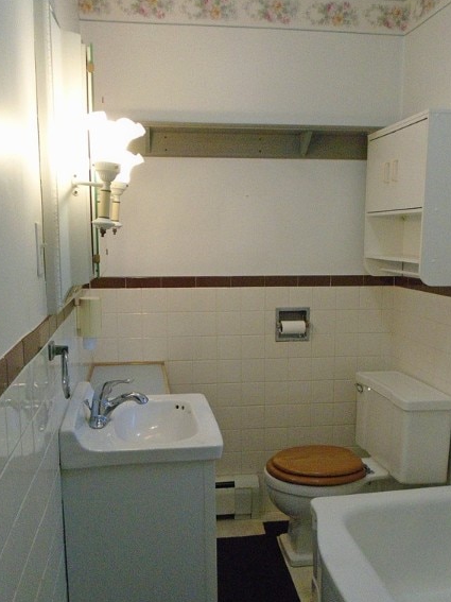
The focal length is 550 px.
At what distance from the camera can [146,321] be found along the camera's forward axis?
2662 millimetres

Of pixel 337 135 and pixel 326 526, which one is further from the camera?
pixel 337 135

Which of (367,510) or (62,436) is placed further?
(367,510)

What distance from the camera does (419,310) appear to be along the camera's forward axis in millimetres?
2522

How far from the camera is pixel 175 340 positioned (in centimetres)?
269

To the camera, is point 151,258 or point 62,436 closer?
point 62,436

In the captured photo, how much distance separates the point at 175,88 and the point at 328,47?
2.46 ft

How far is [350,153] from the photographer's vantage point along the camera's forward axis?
2.72 meters

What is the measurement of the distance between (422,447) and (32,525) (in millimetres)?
1664

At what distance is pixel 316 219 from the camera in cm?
274

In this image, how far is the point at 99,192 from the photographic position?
1727 millimetres

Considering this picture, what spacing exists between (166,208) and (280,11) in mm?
1037

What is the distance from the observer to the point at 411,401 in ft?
7.22

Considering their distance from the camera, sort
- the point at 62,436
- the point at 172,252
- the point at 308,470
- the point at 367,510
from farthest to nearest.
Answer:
the point at 172,252 → the point at 308,470 → the point at 367,510 → the point at 62,436

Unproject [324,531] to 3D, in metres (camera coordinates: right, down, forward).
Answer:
(0.32, 0.75, 1.72)

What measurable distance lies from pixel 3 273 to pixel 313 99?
6.87 feet

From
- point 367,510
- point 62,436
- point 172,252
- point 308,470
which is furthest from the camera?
point 172,252

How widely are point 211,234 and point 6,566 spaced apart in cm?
198

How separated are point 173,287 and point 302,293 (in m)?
0.65

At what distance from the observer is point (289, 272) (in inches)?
108

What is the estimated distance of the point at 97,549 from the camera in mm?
1595

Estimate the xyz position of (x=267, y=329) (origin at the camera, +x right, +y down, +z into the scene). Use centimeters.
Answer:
(21, 15, 274)

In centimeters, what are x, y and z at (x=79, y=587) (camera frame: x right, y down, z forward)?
(-44, 85, 159)
